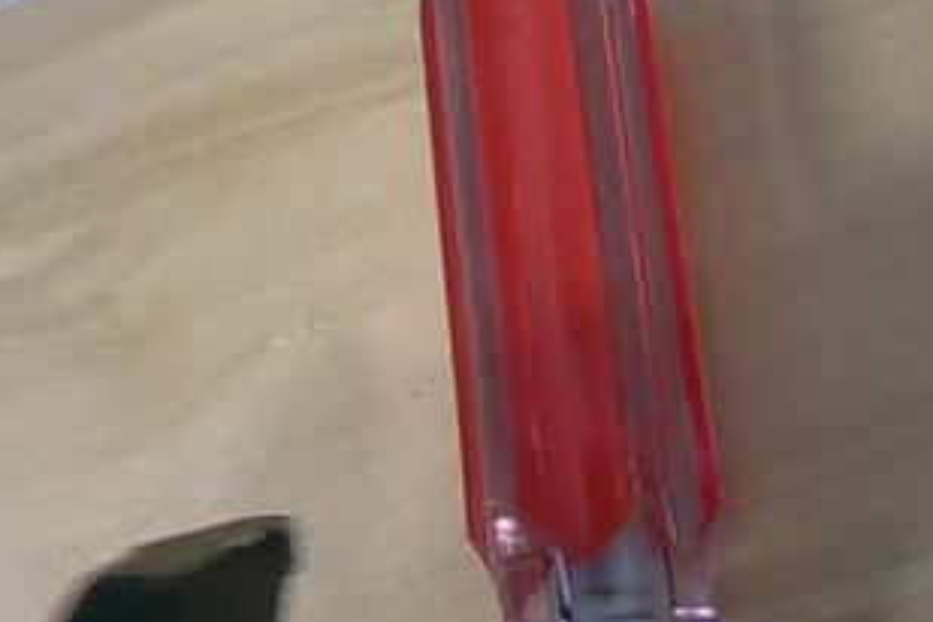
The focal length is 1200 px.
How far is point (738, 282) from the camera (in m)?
0.129
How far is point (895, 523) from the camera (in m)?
0.120
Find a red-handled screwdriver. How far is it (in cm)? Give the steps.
Pixel: (566, 333)
Endpoints: (468, 539), (716, 506)
Apparent size = √((716 − 468)² + (539 − 506)²) = 250 px
True size ≈ 2.3 cm
Depth = focal length × true size / apparent size = 1200 × 2.3 / 250 = 11.0 cm
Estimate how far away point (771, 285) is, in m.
0.128
